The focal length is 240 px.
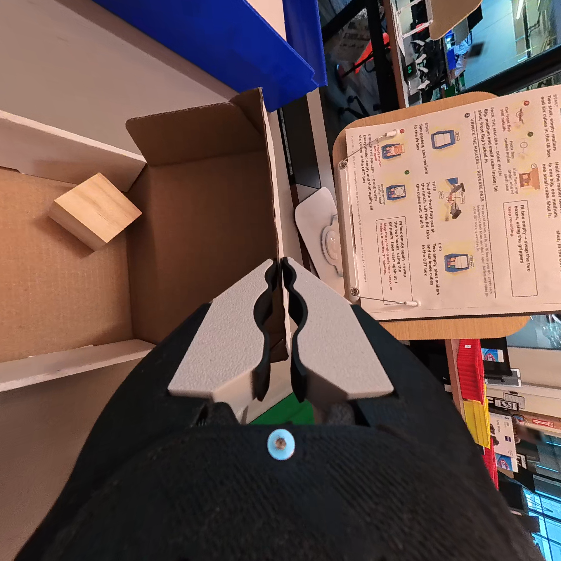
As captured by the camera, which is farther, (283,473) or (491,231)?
(491,231)

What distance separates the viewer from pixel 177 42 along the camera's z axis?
0.265 meters

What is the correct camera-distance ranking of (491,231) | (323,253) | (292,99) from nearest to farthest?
(491,231)
(292,99)
(323,253)

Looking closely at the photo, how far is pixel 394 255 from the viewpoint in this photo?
0.346 m

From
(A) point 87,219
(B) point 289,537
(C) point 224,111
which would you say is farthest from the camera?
(A) point 87,219

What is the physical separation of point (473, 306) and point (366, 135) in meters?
0.291

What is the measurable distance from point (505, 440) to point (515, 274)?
2.215 m

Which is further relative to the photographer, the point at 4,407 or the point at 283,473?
the point at 4,407

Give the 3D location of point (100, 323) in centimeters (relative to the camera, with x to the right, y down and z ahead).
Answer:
(-15.4, 3.7, 20.1)

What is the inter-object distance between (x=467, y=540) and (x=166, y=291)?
0.201m

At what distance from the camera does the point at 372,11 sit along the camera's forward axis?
1440 millimetres

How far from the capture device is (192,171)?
0.182 meters

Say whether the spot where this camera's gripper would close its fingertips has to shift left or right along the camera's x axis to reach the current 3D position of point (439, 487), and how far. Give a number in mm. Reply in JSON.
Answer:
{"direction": "right", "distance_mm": 30}

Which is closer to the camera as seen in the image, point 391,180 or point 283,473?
point 283,473

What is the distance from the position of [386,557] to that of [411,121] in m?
0.449

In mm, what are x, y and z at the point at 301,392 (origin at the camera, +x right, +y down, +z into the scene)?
(7, 36, 76)

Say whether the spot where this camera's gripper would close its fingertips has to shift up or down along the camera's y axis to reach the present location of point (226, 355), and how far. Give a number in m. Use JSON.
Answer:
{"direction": "down", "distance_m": 0.038}

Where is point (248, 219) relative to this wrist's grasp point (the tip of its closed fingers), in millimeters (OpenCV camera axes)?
(-23, -30, 19)

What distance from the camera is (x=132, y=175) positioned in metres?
0.200

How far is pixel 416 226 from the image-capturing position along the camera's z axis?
0.339 meters

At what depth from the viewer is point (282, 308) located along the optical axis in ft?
0.484

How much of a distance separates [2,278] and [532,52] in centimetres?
730.0

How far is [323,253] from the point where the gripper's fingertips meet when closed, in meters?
0.345

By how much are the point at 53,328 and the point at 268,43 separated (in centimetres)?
36.0

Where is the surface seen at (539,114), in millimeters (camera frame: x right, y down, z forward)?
(340, -218, 309)

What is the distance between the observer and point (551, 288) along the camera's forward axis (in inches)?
12.02

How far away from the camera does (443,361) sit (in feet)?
4.803
